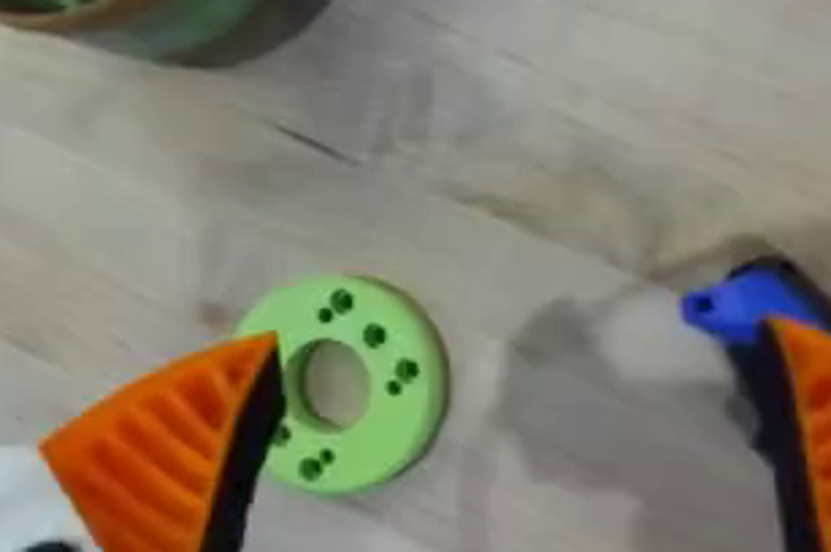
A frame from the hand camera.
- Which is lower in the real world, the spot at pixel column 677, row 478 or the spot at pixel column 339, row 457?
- the spot at pixel column 677, row 478
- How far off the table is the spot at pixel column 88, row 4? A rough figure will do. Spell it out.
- ten centimetres
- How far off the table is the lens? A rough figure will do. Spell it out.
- forty centimetres
